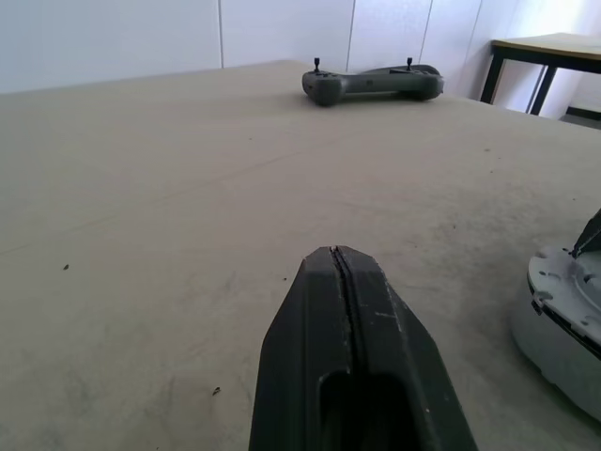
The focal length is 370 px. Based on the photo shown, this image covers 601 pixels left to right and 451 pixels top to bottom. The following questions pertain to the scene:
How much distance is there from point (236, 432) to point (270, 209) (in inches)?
6.14

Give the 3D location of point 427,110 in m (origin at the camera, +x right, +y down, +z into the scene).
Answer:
(0.178, -0.165, 0.512)

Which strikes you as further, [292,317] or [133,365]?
[133,365]

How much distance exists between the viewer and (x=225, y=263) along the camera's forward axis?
204mm

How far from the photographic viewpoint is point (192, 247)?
215mm

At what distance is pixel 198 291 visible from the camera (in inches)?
7.28

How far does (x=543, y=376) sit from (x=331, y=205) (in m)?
0.16

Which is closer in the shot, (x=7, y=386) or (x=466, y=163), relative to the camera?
(x=7, y=386)

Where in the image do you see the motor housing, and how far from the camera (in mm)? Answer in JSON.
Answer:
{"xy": [563, 342], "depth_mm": 136}

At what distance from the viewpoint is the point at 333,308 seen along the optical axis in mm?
67

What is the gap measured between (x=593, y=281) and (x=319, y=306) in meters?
0.14

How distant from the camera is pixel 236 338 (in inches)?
6.35

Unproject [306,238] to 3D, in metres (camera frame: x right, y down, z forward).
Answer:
(0.003, 0.007, 0.230)

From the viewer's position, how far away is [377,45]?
92.9 cm

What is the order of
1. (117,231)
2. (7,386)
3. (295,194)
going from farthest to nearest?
(295,194)
(117,231)
(7,386)

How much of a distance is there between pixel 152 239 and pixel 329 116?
30.4 cm

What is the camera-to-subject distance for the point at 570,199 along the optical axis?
29.9 cm

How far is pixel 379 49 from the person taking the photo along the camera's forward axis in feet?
3.09
